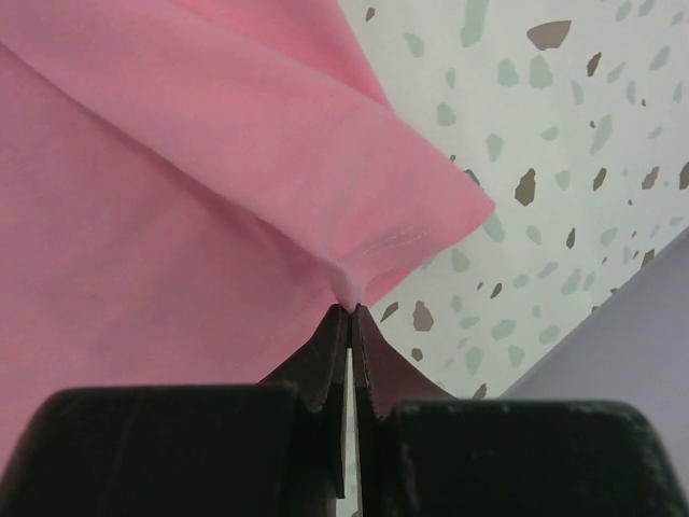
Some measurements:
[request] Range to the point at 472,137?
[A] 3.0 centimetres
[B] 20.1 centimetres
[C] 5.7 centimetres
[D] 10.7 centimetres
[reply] B
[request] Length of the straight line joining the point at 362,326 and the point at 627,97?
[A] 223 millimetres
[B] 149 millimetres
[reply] A
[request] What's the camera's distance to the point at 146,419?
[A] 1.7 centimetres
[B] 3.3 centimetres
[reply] B
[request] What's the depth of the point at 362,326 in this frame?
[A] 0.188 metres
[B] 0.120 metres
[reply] B
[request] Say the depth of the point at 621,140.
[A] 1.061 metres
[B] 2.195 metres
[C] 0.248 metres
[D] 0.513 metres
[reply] C
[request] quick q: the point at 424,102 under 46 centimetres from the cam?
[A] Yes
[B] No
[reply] A
